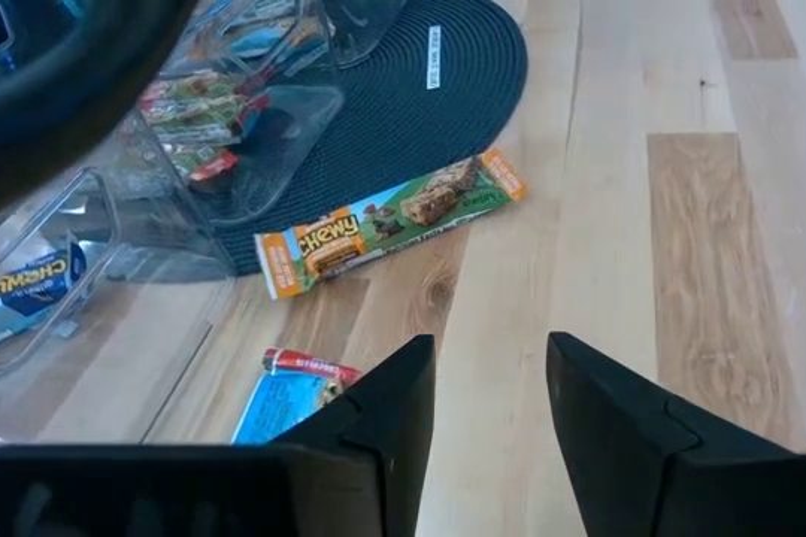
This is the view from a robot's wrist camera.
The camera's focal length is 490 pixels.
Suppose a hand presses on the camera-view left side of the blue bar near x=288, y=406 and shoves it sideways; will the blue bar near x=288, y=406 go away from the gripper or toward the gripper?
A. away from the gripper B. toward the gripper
B
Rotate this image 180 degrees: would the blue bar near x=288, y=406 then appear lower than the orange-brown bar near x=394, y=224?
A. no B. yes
A
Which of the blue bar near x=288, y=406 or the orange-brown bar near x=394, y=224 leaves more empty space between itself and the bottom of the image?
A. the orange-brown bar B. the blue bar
A
